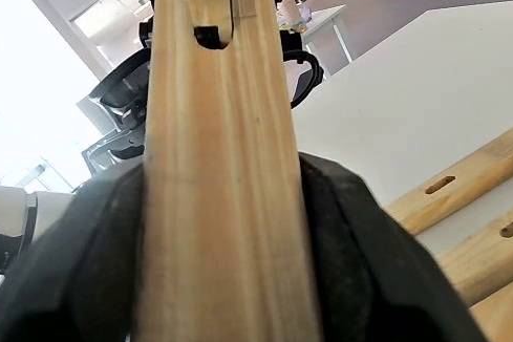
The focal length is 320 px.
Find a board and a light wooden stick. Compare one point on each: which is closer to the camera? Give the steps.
Board: pixel (504, 157), depth ≈ 28.7 cm
Light wooden stick: pixel (229, 281), depth ≈ 6.9 cm
Comparison: 6.9 < 28.7
Closer to the camera: light wooden stick
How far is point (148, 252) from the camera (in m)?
0.074
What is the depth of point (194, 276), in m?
0.070
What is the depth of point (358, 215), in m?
0.063
